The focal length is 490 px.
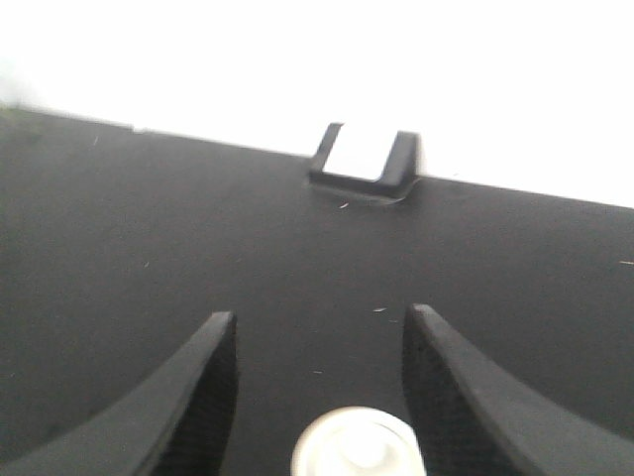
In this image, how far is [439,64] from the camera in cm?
66.4

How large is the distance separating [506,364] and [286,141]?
54.2 centimetres

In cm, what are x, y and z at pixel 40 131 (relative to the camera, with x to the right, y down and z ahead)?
(-57.4, -18.8, 102.4)

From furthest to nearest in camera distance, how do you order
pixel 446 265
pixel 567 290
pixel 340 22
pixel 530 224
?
pixel 340 22 > pixel 530 224 > pixel 446 265 > pixel 567 290

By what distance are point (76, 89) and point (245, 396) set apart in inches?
34.26

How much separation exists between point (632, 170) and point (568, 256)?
15.8 cm

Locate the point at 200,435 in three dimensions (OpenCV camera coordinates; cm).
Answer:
(-2.1, 3.9, 9.0)

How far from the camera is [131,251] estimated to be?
2.105 feet

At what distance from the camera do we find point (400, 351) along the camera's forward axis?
0.469 m

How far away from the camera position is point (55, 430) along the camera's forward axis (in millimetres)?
421

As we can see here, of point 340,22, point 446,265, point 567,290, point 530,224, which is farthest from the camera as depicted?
point 340,22

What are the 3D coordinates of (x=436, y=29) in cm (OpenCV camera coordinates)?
(15.6, -25.2, 64.2)

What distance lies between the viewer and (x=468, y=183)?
0.732 metres

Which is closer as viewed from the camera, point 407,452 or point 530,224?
point 407,452

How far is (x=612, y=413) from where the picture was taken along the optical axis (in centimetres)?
40.0

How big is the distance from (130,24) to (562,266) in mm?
805

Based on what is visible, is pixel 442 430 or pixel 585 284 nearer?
pixel 442 430

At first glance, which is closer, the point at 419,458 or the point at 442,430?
the point at 442,430

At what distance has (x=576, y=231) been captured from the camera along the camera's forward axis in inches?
24.19

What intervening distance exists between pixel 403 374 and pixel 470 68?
0.605 m

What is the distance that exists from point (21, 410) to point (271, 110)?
0.568 meters

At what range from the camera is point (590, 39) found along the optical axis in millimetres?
569

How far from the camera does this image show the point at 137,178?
2.702ft
